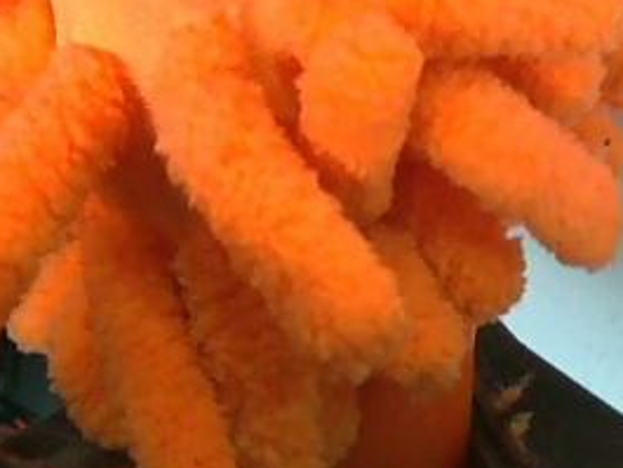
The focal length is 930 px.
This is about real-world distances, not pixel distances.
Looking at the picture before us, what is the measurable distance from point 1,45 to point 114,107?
0.53 inches

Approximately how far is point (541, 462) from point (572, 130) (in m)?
0.032

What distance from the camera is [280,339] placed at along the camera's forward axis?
0.077 m

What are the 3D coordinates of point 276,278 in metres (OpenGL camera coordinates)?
(-0.003, -0.003, -0.070)

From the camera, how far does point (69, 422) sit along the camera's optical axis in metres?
0.084

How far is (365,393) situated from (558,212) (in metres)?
0.025

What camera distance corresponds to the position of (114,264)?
0.080 meters

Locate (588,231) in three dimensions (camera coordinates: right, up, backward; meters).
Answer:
(0.024, 0.000, -0.081)

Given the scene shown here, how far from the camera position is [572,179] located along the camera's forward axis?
80mm

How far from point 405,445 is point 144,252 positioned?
0.032 meters

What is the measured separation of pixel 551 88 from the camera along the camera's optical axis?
83 mm

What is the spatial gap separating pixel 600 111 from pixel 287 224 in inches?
1.61

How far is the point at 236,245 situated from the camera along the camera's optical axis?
7.1 cm

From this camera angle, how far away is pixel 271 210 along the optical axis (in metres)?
0.069

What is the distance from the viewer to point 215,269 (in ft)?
0.254

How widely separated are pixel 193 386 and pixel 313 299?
1.5 cm

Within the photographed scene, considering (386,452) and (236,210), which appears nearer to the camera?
(236,210)

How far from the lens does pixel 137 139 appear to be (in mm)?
76

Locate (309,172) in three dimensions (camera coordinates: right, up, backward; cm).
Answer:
(0.0, 0.5, -7.2)
